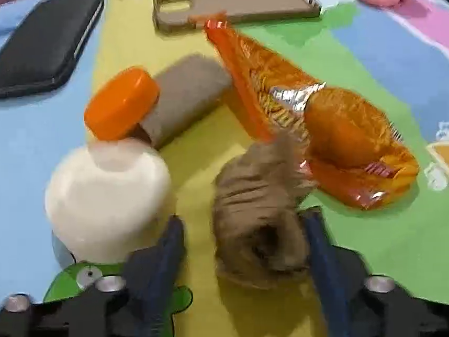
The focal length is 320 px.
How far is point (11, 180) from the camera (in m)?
0.143
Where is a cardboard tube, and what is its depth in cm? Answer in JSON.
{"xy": [186, 99], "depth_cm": 15.2}
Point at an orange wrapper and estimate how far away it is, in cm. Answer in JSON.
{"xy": [327, 125], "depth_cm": 14.2}
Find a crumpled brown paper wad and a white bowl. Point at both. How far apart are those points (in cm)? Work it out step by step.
Crumpled brown paper wad: at (262, 214), depth ≈ 9.2 cm
White bowl: at (108, 204), depth ≈ 12.0 cm
Gap in the image plane ≈ 6.0 cm
Depth gap = 12.0 − 9.2 = 2.8 cm
Straight-line distance = √(gap in the image plane² + depth gap²) = √(6.0² + 2.8²) = 6.6 cm
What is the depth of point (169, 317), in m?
0.106
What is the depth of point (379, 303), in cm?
6.7
